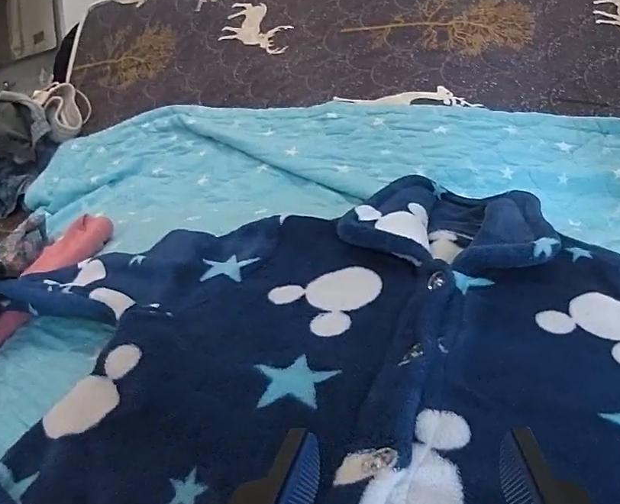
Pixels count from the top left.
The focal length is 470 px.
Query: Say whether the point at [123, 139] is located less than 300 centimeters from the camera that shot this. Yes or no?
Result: yes
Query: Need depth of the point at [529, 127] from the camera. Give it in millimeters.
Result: Approximately 713 millimeters.
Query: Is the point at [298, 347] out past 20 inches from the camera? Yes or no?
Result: no
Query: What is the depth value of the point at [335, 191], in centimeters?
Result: That's 72.4 centimeters.
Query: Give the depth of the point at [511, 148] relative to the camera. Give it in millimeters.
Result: It's roughly 699 millimeters from the lens.
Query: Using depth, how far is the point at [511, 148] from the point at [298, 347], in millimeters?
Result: roughly 577 millimeters
